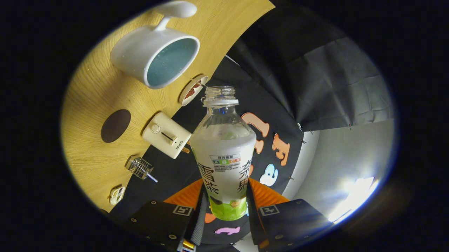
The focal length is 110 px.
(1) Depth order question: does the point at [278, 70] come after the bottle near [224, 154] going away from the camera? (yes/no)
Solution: Yes
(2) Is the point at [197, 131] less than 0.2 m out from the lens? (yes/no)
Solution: Yes
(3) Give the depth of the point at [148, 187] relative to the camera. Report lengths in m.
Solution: Roughly 0.450 m
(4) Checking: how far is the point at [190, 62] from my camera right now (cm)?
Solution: Roughly 9.3 cm
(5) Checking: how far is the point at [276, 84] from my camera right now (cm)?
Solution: Roughly 94.2 cm
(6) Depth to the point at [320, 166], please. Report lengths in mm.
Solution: Roughly 1765 mm
